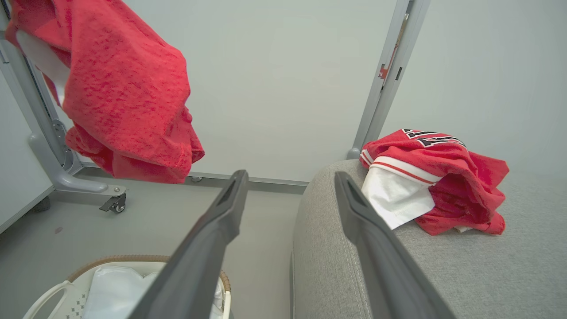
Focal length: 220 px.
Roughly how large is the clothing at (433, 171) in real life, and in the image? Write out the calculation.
Actual size ≈ 13.7 cm
Endpoints: (429, 233), (436, 132)
Size in pixels = √((436 - 429)² + (233 - 132)²) = 101 px
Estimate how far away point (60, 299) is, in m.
0.35
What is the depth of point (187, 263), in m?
0.06
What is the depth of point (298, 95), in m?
0.64
